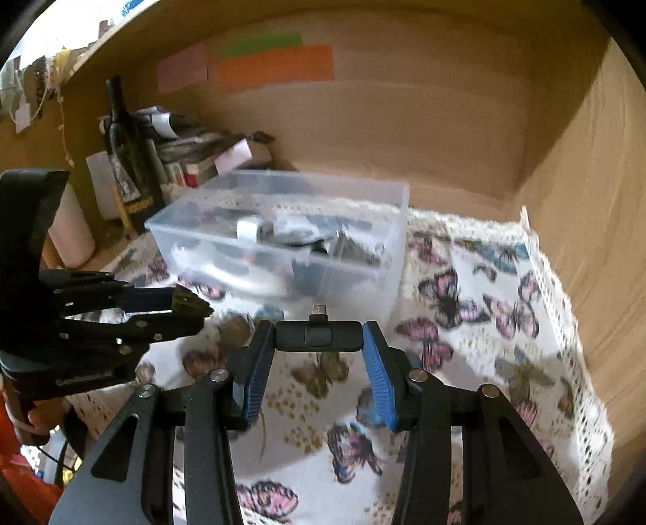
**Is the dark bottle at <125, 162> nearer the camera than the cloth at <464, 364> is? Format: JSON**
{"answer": false}

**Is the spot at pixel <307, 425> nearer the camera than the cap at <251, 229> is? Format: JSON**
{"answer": true}

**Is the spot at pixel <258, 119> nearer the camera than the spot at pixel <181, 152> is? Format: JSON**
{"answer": false}

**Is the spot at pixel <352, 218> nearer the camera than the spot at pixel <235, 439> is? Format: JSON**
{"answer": false}

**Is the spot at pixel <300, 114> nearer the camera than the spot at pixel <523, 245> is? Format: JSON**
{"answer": false}

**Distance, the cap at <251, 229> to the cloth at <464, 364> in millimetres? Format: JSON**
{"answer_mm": 250}

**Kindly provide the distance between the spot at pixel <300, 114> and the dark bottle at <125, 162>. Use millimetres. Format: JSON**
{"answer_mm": 292}

